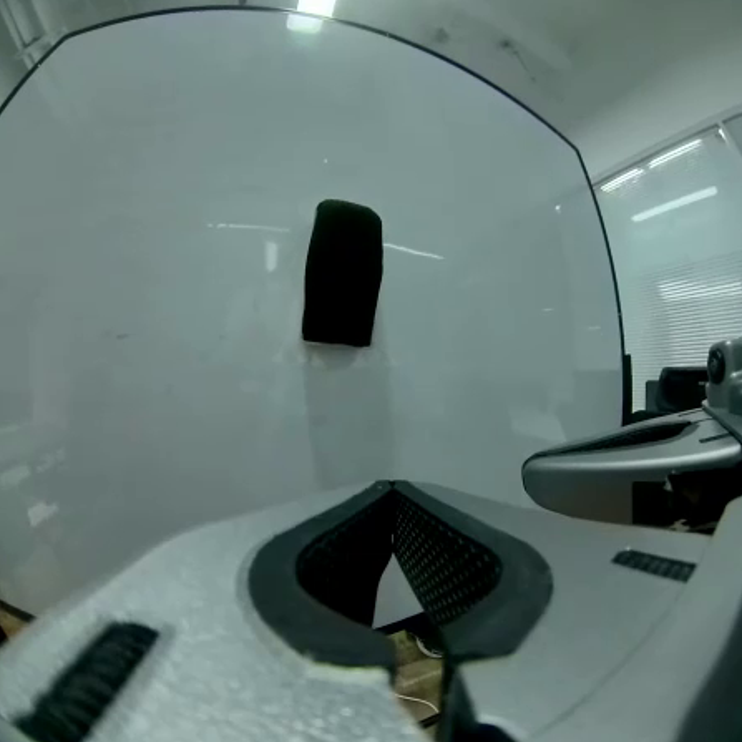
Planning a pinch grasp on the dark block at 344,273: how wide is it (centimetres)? 6.0 cm.
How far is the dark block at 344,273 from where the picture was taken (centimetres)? 19.1 cm.
